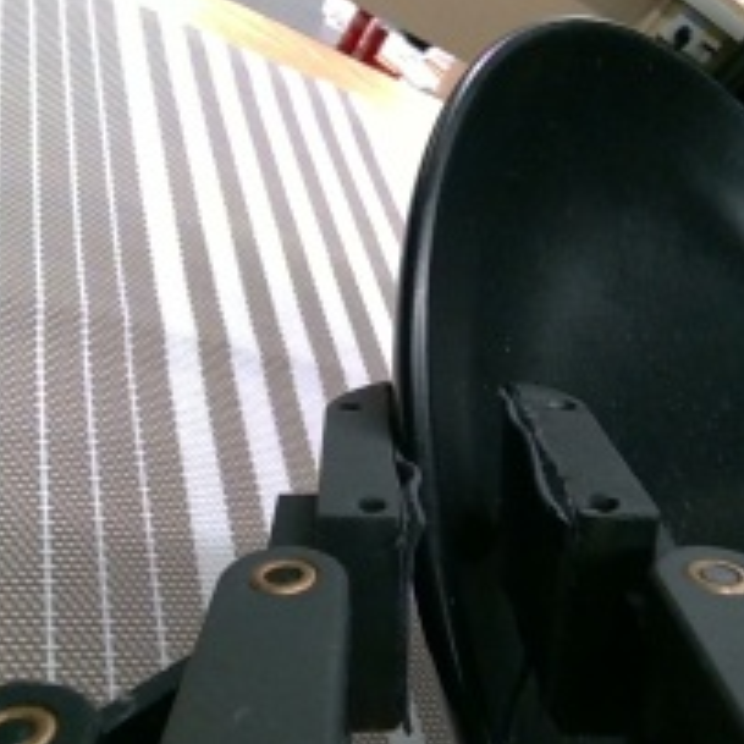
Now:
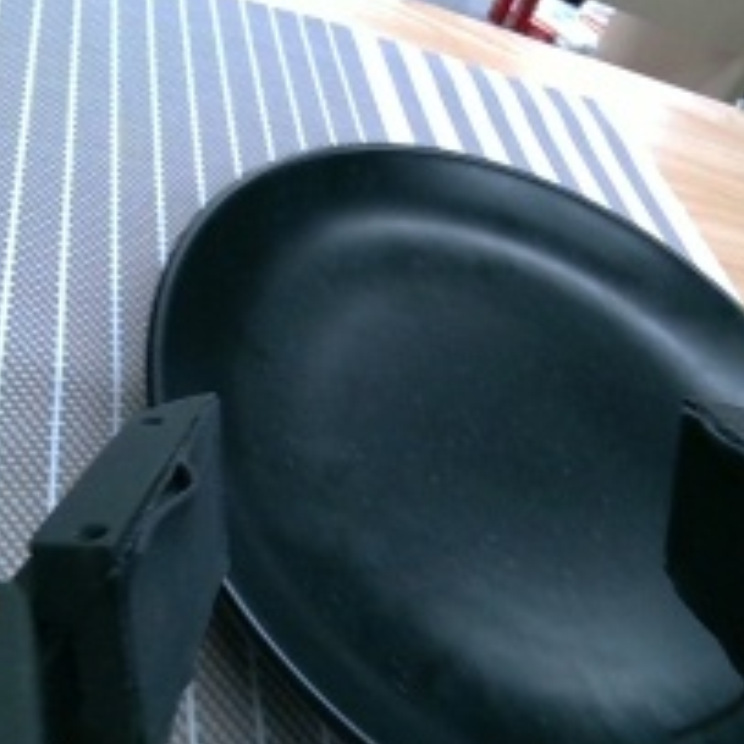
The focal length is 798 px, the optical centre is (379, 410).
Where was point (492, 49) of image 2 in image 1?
[257, 35]
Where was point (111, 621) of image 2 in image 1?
on the gripper
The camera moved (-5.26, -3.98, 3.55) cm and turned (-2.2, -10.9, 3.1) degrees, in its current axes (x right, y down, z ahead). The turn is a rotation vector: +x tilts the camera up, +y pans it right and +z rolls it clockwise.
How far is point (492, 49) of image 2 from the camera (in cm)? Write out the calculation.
Match in image 1: (257, 35)
Lens distortion: small
Without the rotation = (257, 35) rotated by (2.2, 10.9, -3.1) degrees = (388, 5)
Parallax in x = 388 - 492 = -104 px
Pixels from centre = 388 - 379 = 9 px
Depth = (focal length · move right - pixels from centre · move ahead) / parallax = (798 · (-5.26) - 9 · 3.55) / (-104) = (-4197.48 - 31.95) / (-104) = -4229.43 / (-104) = 40.7 cm
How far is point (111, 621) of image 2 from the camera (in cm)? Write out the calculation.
Match in image 1: it moves with the camera, so can't triangulate
Depth by eye ≈ 6.6 cm
